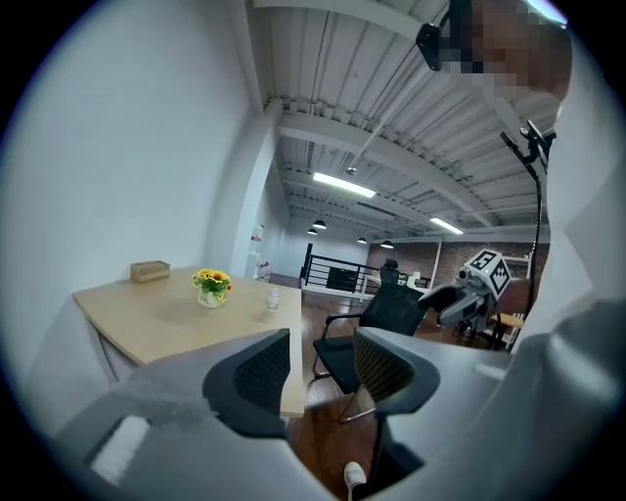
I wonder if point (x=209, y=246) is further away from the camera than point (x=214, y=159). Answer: yes
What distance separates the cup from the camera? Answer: 0.69 m
